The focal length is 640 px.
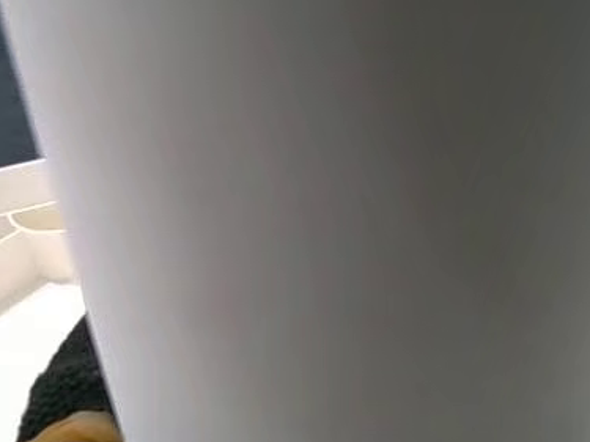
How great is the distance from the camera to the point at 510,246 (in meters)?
0.048

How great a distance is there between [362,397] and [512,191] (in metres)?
0.022

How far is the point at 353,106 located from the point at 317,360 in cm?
2.2

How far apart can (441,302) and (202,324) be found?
0.76 inches

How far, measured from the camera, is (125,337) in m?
0.058

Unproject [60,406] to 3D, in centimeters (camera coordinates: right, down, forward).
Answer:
(-2.6, 2.1, 7.0)

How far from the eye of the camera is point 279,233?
1.84 inches

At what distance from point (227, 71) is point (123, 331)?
28 millimetres

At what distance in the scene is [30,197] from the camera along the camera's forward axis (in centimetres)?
36.6

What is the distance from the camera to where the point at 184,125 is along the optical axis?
4.4 centimetres

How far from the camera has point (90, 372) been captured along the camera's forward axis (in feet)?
0.234

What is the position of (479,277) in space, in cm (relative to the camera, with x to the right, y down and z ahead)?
(1.4, 0.4, 4.9)

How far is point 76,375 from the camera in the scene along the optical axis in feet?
0.234

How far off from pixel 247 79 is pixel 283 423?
3.2 centimetres

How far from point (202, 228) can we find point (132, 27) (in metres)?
0.016

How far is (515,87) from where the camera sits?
4.2 centimetres

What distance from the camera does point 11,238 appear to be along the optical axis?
0.304m

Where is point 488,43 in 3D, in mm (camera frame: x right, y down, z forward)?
(12, -11, 41)
